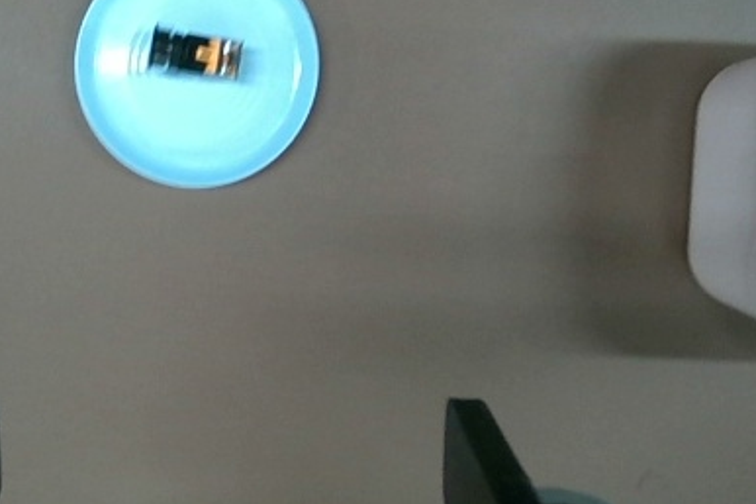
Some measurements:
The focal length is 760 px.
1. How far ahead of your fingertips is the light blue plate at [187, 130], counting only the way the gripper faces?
The light blue plate at [187, 130]: 17 inches.
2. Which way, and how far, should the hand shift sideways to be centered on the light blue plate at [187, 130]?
2 inches left, more or less.
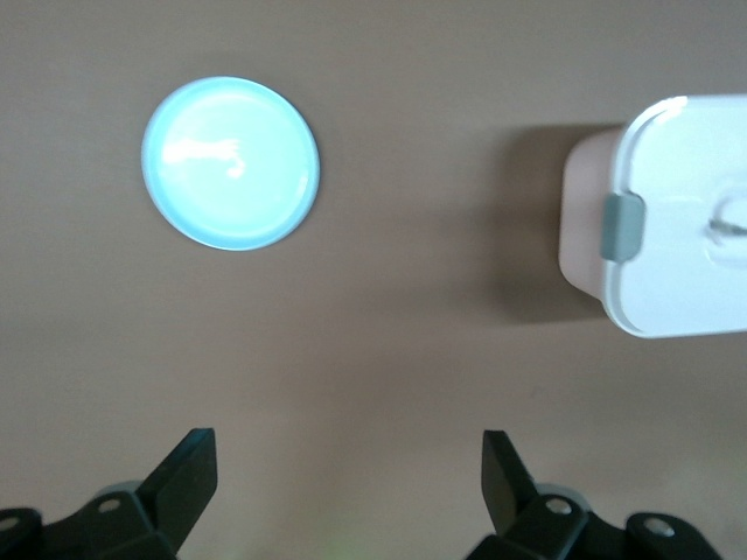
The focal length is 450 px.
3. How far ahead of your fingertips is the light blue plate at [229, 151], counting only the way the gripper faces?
The light blue plate at [229, 151]: 14 inches.
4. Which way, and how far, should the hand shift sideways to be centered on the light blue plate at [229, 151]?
6 inches left, more or less.
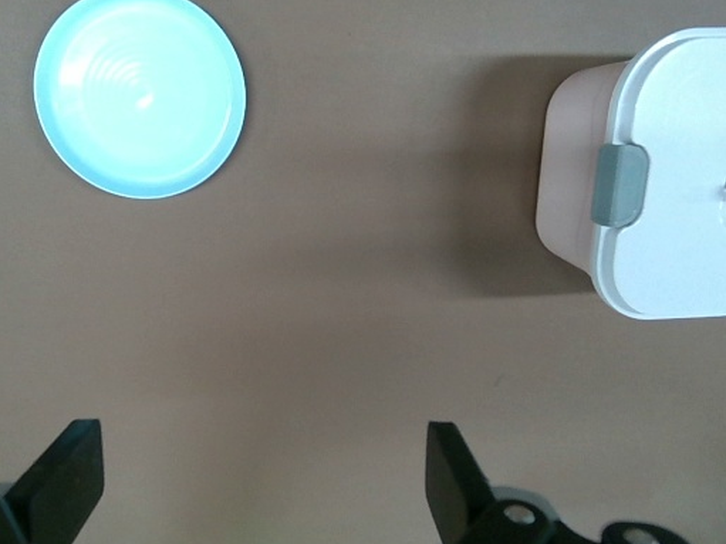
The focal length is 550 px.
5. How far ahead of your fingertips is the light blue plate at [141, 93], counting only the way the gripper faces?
The light blue plate at [141, 93]: 14 inches.
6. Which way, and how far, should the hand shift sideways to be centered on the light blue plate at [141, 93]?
5 inches left, more or less.
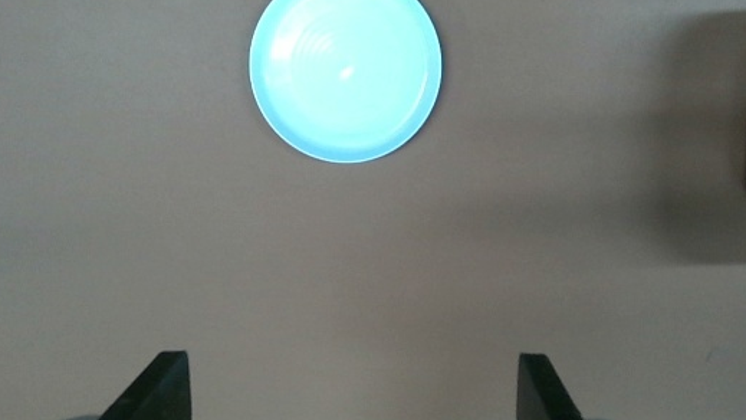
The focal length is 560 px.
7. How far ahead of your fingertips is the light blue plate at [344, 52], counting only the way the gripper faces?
The light blue plate at [344, 52]: 16 inches.
